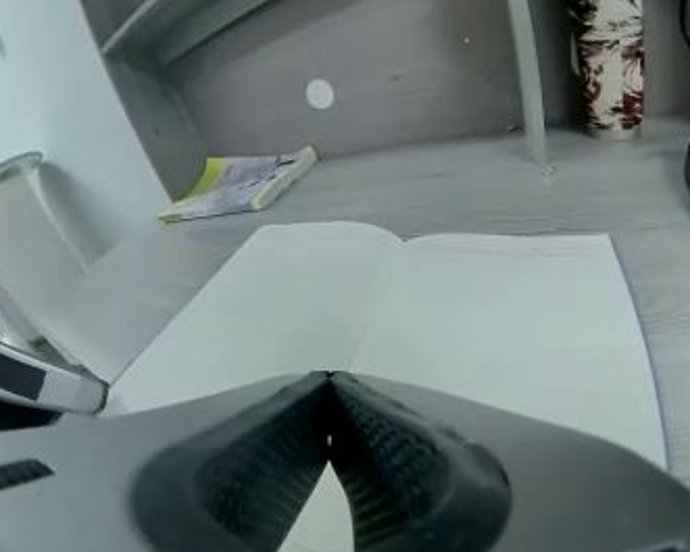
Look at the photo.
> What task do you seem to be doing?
You seem to be about to handle or close an open book, though the exact task isn't clear.
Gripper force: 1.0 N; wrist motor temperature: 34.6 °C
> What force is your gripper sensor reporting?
The gripper force reads 1.0 N.
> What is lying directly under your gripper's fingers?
An open book with blank-looking pages
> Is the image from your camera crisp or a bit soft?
It is a bit soft and blurry, with little fine detail.
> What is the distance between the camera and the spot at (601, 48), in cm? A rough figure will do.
21 centimetres, roughly.
